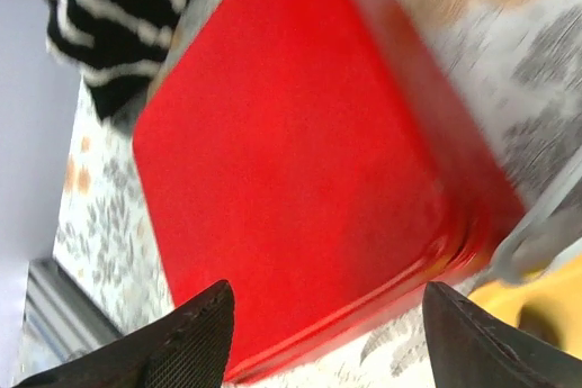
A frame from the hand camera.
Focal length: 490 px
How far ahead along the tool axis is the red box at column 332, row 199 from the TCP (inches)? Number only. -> 2.5
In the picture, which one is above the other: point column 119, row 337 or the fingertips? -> the fingertips
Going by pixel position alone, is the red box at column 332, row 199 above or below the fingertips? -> above
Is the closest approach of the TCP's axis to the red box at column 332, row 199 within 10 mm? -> no
